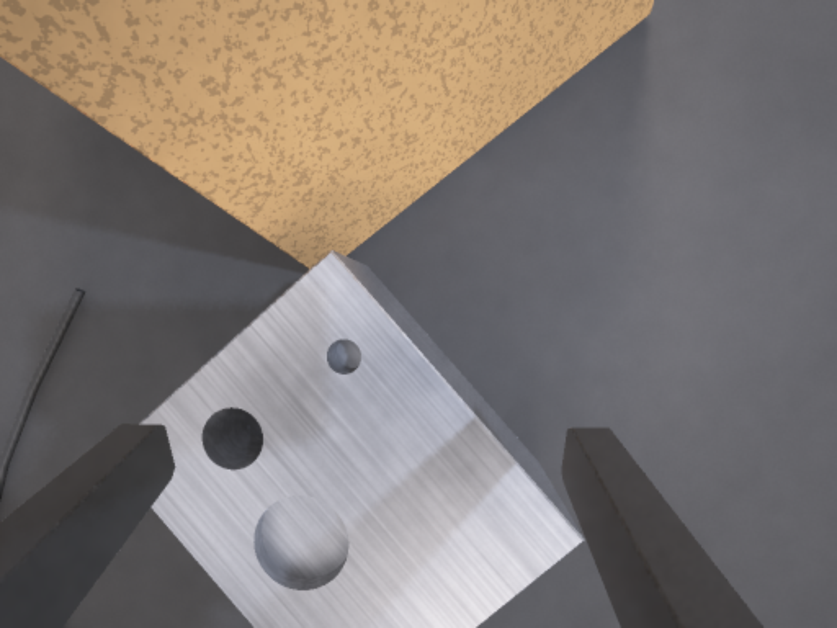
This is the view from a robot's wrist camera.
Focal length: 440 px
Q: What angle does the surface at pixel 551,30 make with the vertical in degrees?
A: 20
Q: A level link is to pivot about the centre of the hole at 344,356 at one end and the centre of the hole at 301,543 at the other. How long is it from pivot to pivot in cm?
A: 4.4
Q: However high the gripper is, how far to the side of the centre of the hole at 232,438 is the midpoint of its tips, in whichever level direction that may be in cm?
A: 3.5
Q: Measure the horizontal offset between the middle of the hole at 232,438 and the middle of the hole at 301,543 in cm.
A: 2.8
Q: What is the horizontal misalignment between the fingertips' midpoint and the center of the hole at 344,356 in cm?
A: 1.6
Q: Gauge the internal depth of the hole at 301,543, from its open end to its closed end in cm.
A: 0.4
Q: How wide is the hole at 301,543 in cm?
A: 2.2
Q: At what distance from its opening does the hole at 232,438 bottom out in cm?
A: 2.1
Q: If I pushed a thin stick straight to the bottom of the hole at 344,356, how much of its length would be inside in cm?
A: 0.9
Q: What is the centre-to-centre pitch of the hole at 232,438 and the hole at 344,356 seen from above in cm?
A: 3.2
